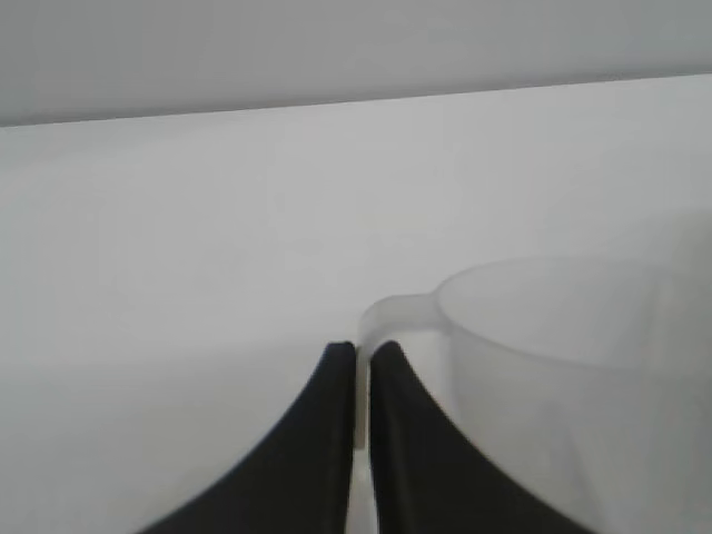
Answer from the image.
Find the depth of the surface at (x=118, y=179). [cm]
Roughly 31.5 cm from the viewpoint.
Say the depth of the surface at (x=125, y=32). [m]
Close to 0.329 m.
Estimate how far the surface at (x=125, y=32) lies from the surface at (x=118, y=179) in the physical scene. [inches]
It comes to 3.4 in.
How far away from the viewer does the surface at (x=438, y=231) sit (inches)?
Around 10.9 in.
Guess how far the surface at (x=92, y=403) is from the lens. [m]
The depth is 0.209 m.
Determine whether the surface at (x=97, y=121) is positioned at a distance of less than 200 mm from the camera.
No
